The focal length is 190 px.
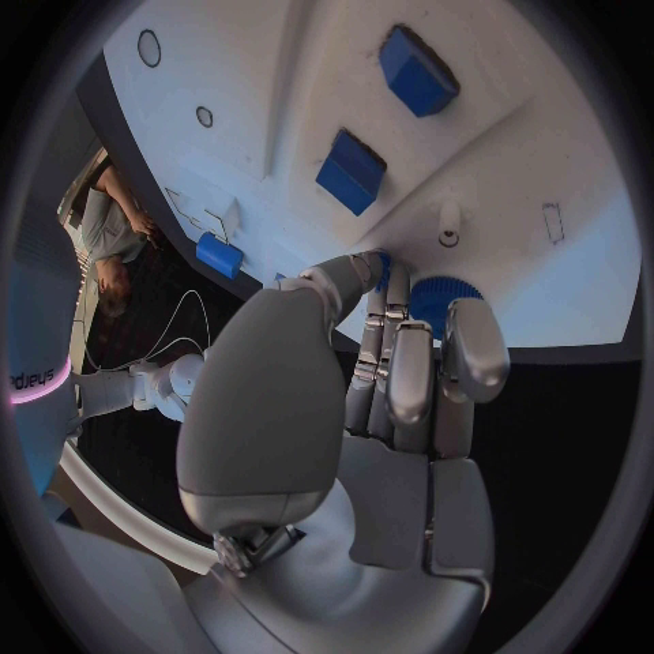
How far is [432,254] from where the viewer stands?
3.99 inches

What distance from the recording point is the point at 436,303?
11.9 centimetres

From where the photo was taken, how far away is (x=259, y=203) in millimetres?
128

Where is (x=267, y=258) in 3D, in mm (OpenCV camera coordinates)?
(-74, -68, 210)

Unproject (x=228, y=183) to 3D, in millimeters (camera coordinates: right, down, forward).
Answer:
(-80, -92, 116)

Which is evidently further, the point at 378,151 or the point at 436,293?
the point at 436,293

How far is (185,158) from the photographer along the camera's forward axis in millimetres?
97

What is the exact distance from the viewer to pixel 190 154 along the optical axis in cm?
9.2

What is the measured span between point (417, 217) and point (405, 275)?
0.038 meters

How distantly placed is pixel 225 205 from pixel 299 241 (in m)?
0.070

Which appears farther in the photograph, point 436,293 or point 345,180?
point 436,293

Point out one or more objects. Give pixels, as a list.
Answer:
- board [545, 164]

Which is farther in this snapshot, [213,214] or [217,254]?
[217,254]

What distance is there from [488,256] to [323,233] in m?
0.109

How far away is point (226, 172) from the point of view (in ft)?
0.345

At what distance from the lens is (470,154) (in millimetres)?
46

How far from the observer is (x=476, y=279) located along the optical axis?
97 mm

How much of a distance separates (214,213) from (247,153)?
0.068m
